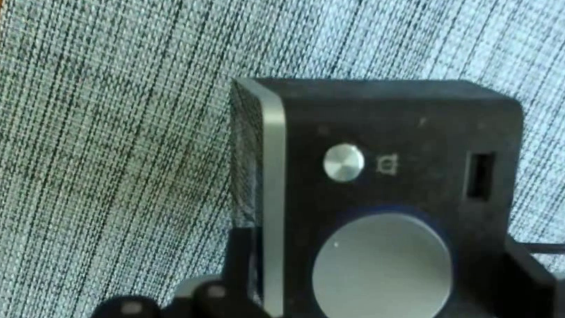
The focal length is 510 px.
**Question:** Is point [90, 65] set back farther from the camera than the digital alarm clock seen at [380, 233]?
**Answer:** yes

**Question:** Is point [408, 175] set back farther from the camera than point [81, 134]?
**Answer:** no

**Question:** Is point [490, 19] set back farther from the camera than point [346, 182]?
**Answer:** yes

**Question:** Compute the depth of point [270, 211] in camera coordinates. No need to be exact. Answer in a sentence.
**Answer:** Relative to the camera, point [270, 211] sits at a depth of 14 centimetres.

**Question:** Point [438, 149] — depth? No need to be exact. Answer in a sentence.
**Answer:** The distance from the camera to point [438, 149] comes out to 14 centimetres.

